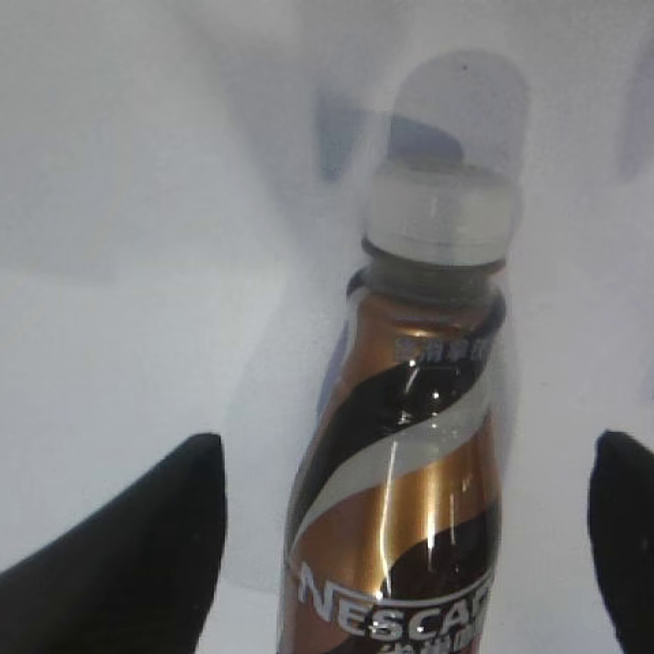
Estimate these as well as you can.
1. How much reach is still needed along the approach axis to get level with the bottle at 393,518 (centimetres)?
about 2.2 centimetres
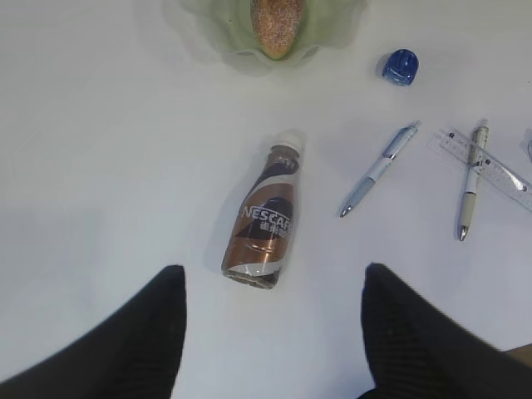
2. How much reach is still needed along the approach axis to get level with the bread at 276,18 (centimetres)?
about 39.5 centimetres
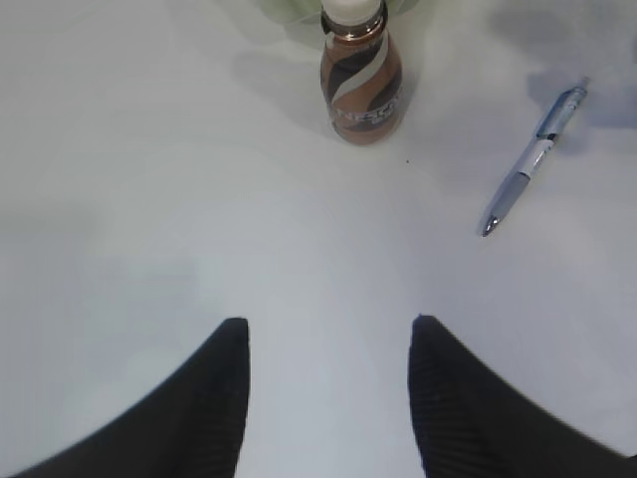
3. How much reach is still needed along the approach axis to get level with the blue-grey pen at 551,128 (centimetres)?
about 27.7 centimetres
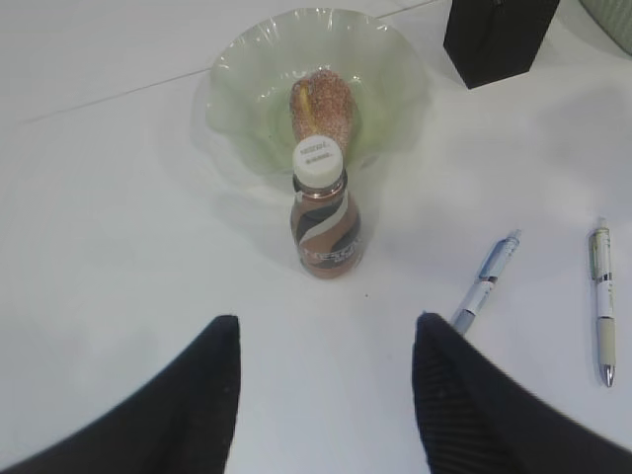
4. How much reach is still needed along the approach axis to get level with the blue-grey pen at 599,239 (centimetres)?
about 30.1 centimetres
